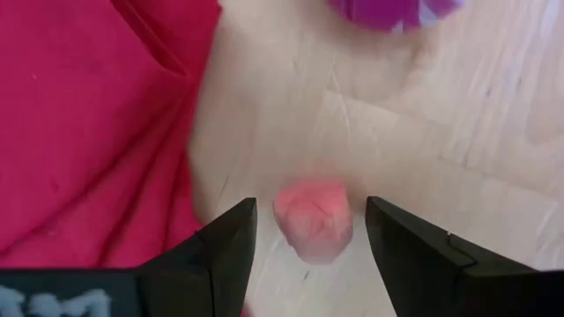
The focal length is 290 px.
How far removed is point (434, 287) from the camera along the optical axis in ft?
0.214

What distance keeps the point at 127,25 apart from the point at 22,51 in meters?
0.045

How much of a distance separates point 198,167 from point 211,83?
3.5cm

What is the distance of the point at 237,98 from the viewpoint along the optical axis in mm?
113

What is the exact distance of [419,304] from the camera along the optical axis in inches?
2.82

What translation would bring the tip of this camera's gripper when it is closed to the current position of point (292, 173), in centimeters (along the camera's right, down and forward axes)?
(-0.7, -1.3, 0.6)

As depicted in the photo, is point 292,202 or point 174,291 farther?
point 292,202

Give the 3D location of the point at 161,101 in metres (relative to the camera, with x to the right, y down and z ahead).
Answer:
(-0.036, -0.017, 0.085)

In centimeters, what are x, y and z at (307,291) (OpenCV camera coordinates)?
(1.1, 5.7, 12.3)

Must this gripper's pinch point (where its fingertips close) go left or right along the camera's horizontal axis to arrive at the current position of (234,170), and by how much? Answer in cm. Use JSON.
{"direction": "left", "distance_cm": 3.0}

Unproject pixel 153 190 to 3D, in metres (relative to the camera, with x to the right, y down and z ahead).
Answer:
(-0.049, 0.012, 0.108)

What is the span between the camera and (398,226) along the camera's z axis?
80 millimetres

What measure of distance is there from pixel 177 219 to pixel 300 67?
0.078 metres

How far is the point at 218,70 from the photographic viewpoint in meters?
0.112

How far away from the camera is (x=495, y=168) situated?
104 millimetres

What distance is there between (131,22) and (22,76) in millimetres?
49

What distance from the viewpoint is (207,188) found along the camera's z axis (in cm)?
12.1

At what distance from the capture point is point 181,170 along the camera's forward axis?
114 mm

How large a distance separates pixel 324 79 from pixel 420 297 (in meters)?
0.076

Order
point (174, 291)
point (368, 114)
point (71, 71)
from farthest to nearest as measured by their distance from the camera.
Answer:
point (368, 114) → point (71, 71) → point (174, 291)

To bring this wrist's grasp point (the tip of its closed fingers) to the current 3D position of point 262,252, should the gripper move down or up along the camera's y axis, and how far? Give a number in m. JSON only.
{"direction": "down", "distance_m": 0.021}

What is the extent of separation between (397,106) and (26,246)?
6.17 inches

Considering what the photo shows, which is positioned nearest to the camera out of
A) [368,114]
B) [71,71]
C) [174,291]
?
[174,291]

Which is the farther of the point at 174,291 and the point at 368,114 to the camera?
the point at 368,114

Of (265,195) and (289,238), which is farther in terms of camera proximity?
(265,195)

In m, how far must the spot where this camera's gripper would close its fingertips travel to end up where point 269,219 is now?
0.021

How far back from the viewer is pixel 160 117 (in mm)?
94
